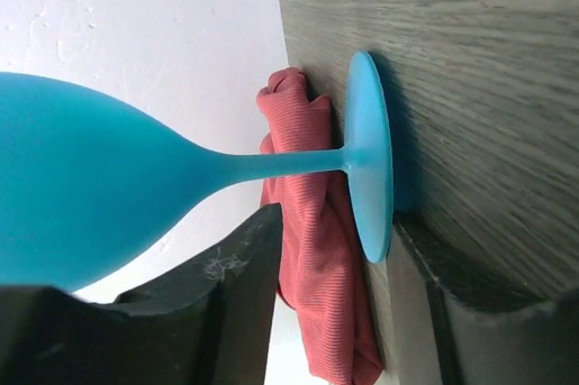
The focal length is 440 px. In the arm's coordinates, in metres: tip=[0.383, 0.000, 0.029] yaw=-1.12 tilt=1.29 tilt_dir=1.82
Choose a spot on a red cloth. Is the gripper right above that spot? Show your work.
Red cloth: at (320, 265)
Spot straight below the gripper: (333, 215)
Error right in the picture ≈ -0.032 m
Error up in the picture ≈ -0.069 m
Picture right, in the arm's axes = (cos(yaw), sin(yaw)) = (cos(-1.12), sin(-1.12)) = (0.436, -0.900)
Picture up, in the arm's axes = (-sin(yaw), cos(yaw)) = (0.900, 0.436)
Move = error right · picture right + error up · picture up = -0.032 · (0.436, -0.900) + (-0.069) · (0.900, 0.436) = (-0.076, -0.001) m
Goal = tip + move = (0.383, 0.000) + (-0.076, -0.001) = (0.307, -0.001) m
Distance to move = √((-0.076)² + (-0.001)²) = 0.076 m
Lined up (within 0.02 m)? 0.076 ≥ 0.02, so no
